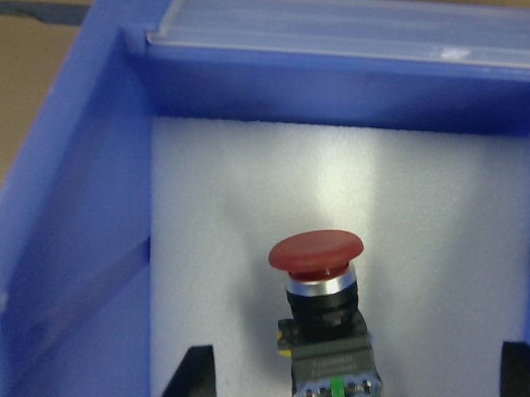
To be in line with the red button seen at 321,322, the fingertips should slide 1.2 centimeters to the left.
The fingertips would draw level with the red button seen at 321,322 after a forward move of 2.4 centimeters.
